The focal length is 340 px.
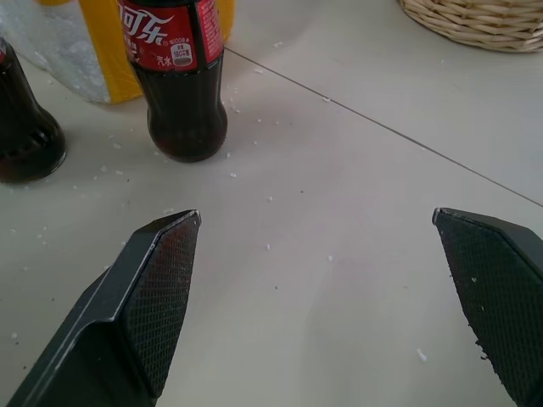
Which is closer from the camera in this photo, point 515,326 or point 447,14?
point 515,326

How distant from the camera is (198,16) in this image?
166mm

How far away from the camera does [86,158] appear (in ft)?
0.784

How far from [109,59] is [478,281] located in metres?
0.248

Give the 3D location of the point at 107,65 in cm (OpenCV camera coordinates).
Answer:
(-11.1, -9.5, 23.0)

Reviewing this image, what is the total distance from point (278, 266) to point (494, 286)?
0.468 ft

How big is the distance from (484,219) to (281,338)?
0.132 meters

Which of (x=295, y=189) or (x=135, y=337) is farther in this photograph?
(x=295, y=189)

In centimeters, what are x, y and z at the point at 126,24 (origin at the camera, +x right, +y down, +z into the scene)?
(-7.1, -9.0, 16.6)

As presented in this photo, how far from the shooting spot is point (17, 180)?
0.711 feet

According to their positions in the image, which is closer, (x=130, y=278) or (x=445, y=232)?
(x=130, y=278)

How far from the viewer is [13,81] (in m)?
0.188

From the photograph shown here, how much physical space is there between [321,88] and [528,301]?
27.3cm

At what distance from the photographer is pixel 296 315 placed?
191mm

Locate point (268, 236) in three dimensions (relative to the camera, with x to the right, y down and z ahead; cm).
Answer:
(0.1, 2.2, 21.8)

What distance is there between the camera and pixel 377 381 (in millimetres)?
174

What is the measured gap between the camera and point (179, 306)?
8.2 cm

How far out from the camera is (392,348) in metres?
0.184

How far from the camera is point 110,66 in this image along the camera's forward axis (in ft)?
0.763

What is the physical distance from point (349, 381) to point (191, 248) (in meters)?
0.131

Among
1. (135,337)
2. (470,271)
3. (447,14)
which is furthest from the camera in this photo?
(447,14)

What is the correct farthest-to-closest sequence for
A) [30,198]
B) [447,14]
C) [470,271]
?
[447,14], [30,198], [470,271]

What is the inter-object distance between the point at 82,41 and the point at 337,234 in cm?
20.4
